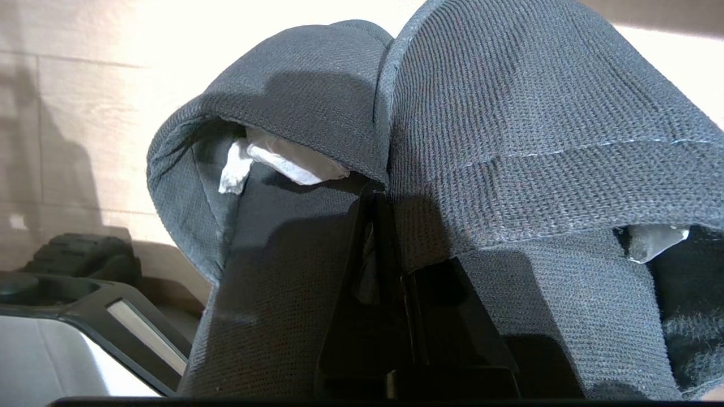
How far from the point at [121, 113] is the point at [104, 372]? Give it in mm. No need to be exact.
=> 346 mm
Please estimate how far the point at [160, 384] lies from the point at [133, 328]. Give it in mm. No need to be exact.
=> 55 mm
Need depth of the point at [190, 42] from the camera. Give it in mm. No need to be exact.
=> 469 mm
Compute the depth of the point at [160, 384] in camera coordinates. Give it in mm. No need to be exact.
=> 291 mm
Tell me how far into the scene the point at [104, 372] sits, measured from the camera. Give it in mm. No need to be exact.
=> 276 mm
How much more remote from the camera is the point at [121, 113] than the point at [41, 356]? Give it in mm. No need to be exact.
=> 209 mm
